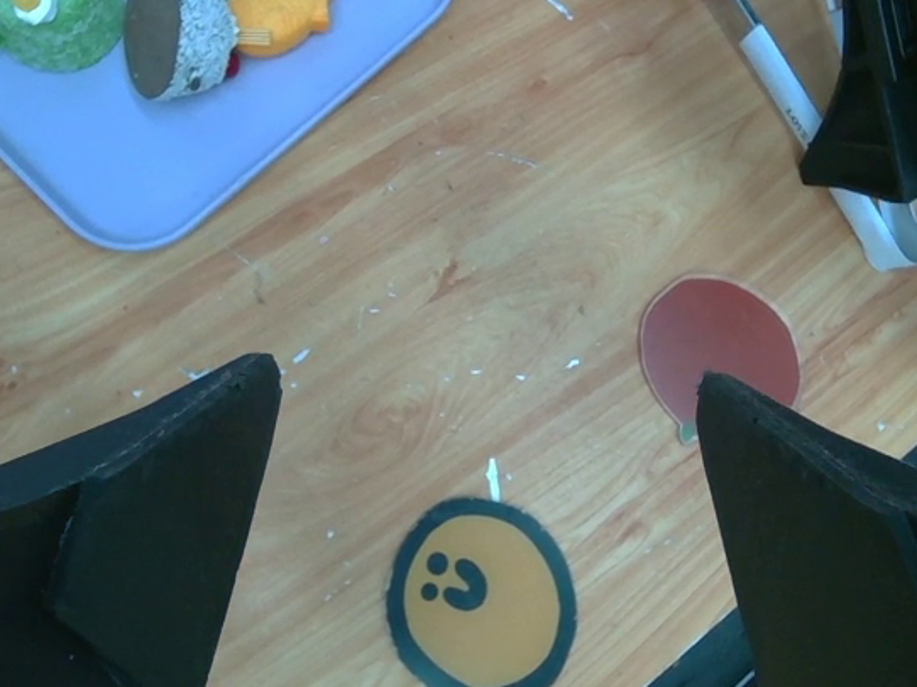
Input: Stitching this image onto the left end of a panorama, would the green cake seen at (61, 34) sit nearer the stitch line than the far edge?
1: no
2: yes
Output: 1
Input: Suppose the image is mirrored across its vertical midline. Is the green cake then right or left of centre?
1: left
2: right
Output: 2
